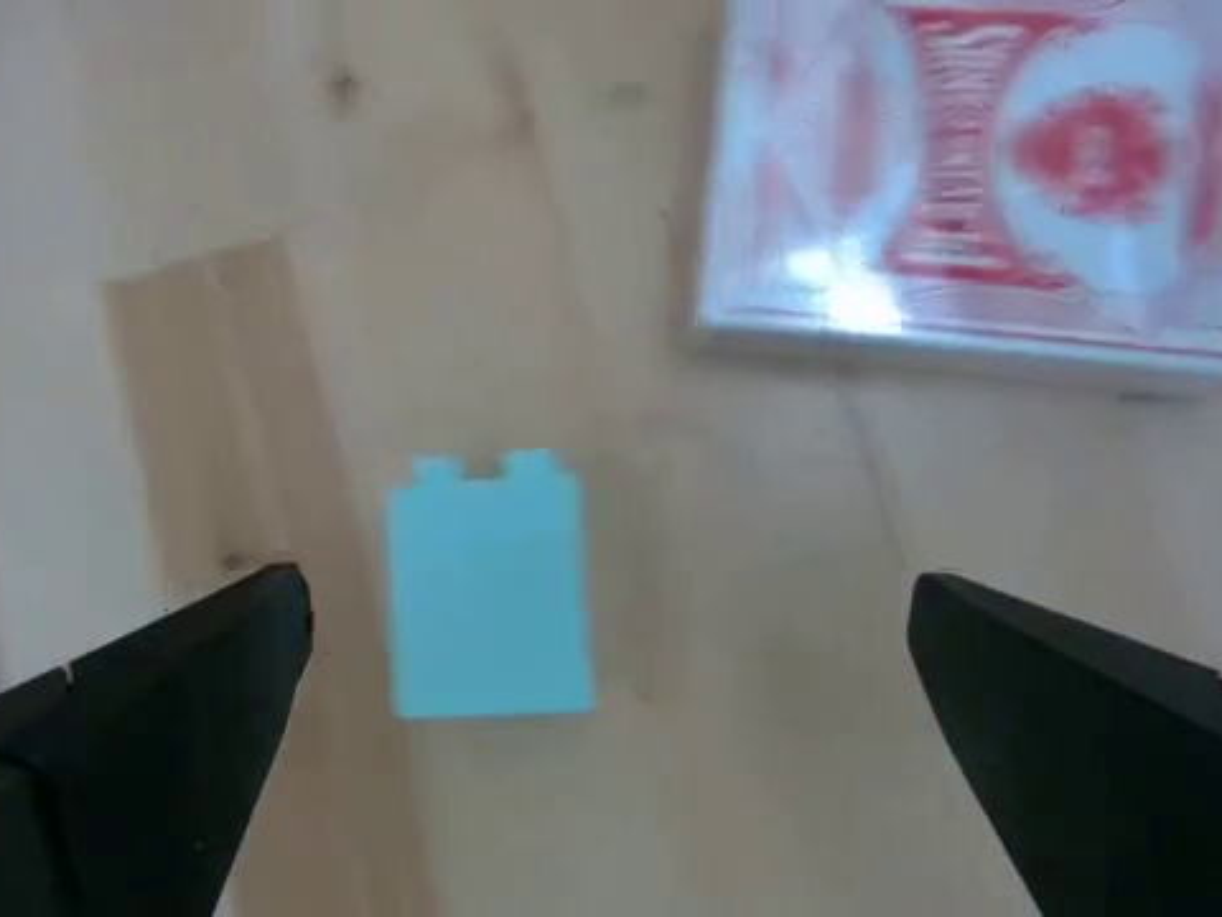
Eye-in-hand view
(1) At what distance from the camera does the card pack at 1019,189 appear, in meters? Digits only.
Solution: 0.129
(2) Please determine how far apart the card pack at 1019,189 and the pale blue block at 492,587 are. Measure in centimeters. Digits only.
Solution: 10.5
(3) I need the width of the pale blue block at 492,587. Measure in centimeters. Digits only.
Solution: 3.3
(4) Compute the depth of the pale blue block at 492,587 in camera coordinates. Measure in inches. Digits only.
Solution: 5.4
